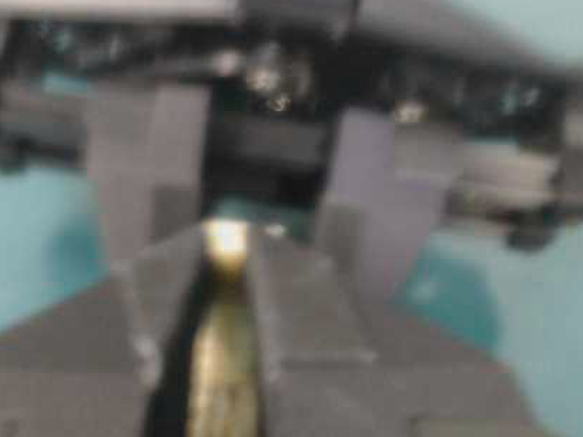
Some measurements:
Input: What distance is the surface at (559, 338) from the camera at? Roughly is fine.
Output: 25cm
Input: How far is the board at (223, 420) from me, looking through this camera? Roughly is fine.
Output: 16cm
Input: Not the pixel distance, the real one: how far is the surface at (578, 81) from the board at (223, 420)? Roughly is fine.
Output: 12cm
